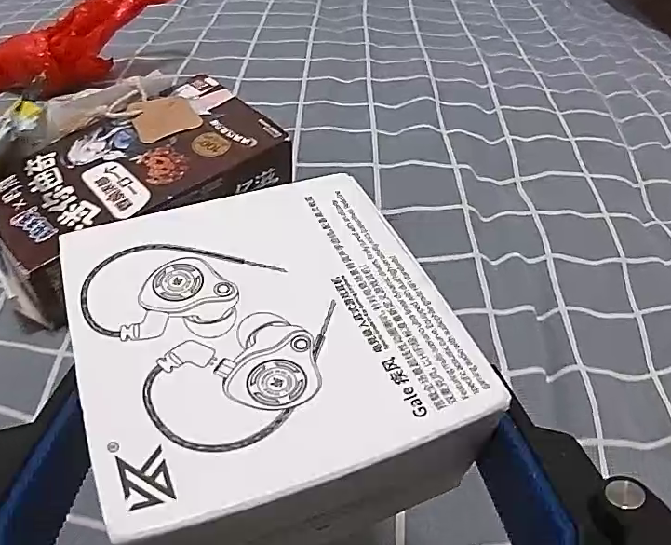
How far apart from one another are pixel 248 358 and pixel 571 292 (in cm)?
23.5

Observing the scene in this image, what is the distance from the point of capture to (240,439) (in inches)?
3.16

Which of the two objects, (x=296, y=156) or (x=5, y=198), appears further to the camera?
(x=296, y=156)

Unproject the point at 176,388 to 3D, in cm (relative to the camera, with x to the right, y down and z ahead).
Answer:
(-2.5, 1.8, 8.6)

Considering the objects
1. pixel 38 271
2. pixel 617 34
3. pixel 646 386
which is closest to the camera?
pixel 38 271

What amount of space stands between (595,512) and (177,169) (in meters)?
0.240

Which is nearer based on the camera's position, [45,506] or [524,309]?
[45,506]

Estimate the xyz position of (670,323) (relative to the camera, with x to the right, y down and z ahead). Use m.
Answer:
(0.181, 0.030, 0.271)

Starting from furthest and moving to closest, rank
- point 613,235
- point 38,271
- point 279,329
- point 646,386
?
point 613,235
point 646,386
point 38,271
point 279,329

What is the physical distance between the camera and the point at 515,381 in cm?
23.8

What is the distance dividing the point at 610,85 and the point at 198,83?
0.350m

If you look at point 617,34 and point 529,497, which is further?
point 617,34

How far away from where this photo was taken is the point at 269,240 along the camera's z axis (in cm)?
11.1

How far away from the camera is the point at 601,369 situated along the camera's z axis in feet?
0.812

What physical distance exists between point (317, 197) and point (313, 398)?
50 millimetres

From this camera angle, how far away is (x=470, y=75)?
43.6 cm

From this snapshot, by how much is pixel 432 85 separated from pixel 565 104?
0.354 feet

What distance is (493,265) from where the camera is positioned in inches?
11.44

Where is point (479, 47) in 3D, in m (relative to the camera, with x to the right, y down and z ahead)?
(0.134, -0.201, 0.482)

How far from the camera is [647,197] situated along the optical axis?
341mm

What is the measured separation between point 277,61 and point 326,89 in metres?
0.063

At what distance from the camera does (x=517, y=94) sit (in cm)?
41.7

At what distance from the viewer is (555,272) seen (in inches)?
11.42
